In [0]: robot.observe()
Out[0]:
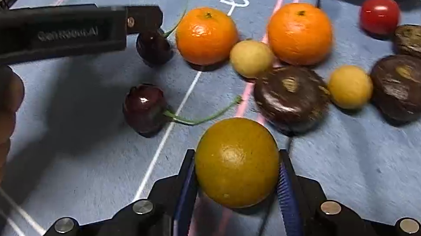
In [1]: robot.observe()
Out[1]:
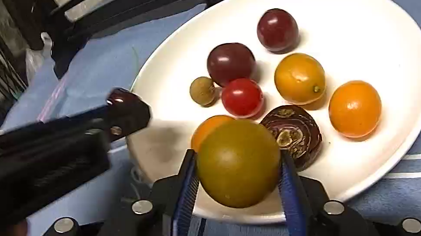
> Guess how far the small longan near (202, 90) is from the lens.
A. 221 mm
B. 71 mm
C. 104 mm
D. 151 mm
A
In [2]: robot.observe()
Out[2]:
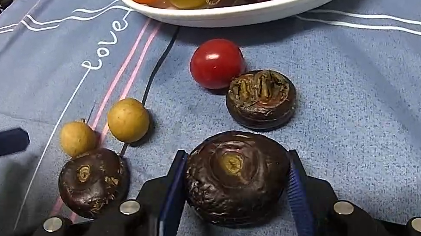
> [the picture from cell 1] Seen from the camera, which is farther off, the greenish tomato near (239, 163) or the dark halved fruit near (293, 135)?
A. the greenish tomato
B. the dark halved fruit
B
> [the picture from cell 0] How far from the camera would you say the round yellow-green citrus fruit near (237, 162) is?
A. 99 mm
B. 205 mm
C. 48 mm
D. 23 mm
A
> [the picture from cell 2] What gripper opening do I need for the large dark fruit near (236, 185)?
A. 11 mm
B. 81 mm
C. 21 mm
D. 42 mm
D
